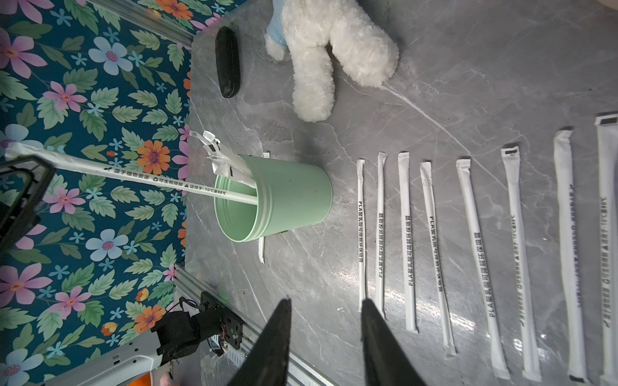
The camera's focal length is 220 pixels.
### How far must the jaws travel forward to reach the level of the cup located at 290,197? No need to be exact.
roughly 20 cm

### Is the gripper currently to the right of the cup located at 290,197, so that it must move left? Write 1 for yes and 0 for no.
1

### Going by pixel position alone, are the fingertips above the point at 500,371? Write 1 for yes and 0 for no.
1

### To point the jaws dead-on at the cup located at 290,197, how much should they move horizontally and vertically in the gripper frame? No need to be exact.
4 cm left / 6 cm down

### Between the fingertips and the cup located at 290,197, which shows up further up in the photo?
the cup located at 290,197

